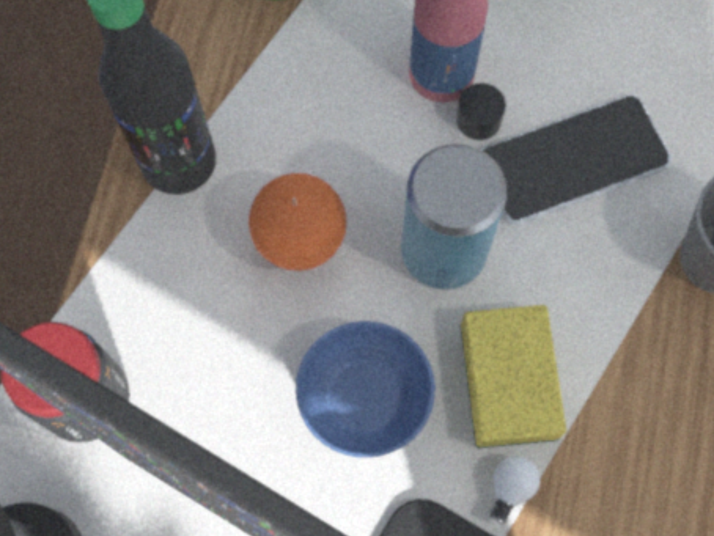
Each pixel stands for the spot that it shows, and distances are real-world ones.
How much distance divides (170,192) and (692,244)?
392mm

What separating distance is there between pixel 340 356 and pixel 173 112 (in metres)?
0.210

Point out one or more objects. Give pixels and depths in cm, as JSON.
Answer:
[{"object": "bottle", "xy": [447, 27], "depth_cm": 75.1}, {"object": "cylinder", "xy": [480, 110], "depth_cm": 81.8}, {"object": "phone", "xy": [577, 157], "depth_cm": 82.5}, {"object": "can", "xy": [452, 216], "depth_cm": 68.7}]

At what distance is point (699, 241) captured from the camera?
0.733 metres

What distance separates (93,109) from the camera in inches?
72.70

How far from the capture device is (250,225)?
0.768m

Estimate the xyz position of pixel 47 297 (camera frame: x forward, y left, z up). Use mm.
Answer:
(1735, 503, -49)

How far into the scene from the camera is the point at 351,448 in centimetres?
74.0

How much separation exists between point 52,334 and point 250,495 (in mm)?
425

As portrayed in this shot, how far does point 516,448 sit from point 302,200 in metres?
0.235

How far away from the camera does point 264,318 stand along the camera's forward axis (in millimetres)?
793

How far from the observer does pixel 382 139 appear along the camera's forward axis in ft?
2.757

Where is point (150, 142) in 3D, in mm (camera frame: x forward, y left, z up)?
(738, 143, 87)

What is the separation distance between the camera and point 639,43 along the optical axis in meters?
0.867

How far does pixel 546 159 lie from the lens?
825 mm
